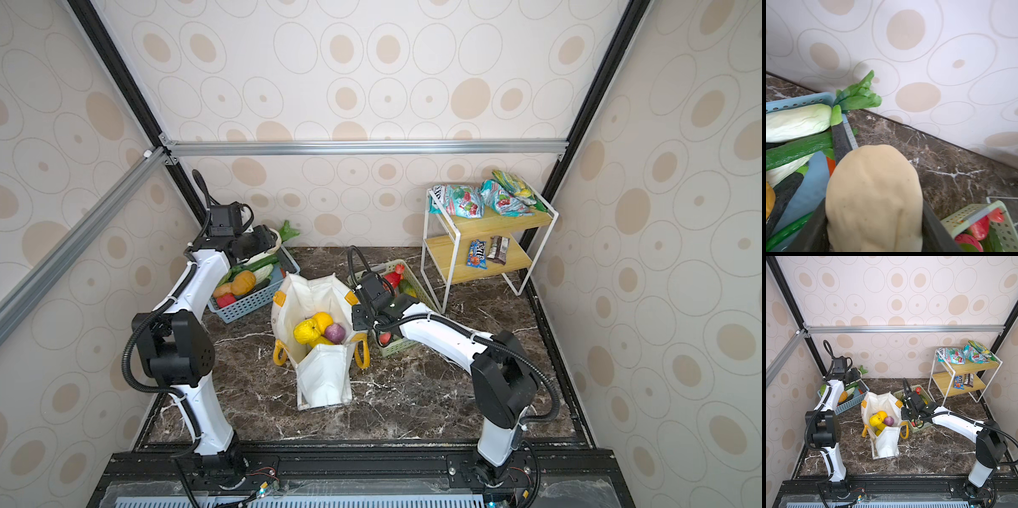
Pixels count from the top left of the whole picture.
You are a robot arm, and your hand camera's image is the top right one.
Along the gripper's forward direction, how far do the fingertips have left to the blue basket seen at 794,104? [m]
Estimated 0.174 m.
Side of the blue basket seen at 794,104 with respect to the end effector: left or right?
That's left.
